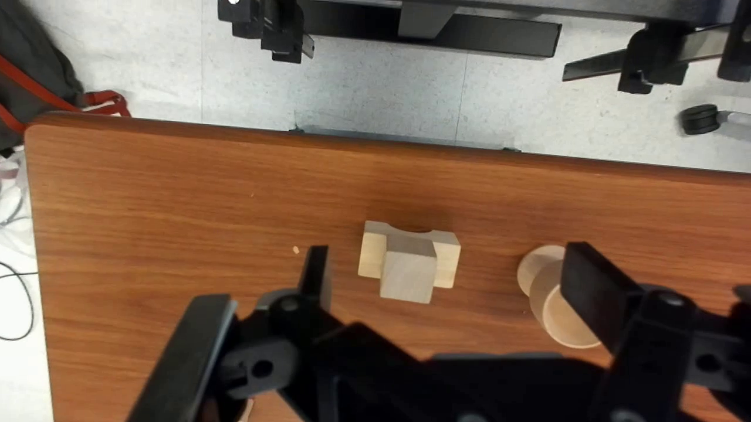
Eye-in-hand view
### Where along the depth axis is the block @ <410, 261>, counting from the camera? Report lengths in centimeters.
I'd estimate 22.9 cm.

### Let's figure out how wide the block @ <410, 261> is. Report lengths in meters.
Around 0.028 m, I'd say.

